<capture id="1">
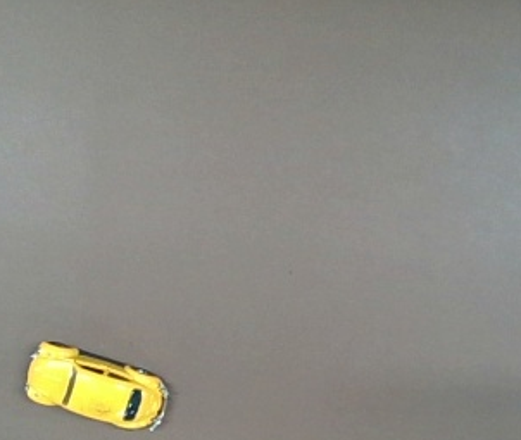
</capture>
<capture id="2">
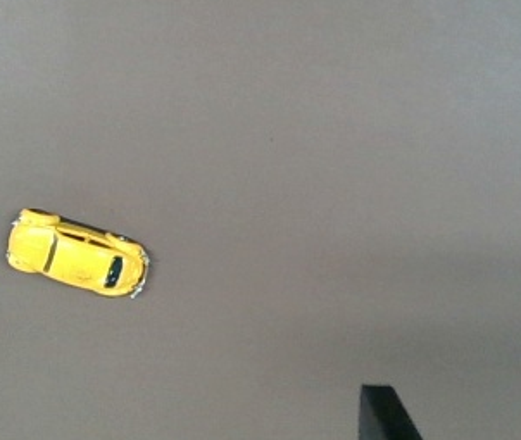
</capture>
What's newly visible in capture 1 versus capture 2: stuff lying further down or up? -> Up.
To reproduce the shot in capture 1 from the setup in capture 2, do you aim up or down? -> Up.
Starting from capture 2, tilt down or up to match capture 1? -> Up.
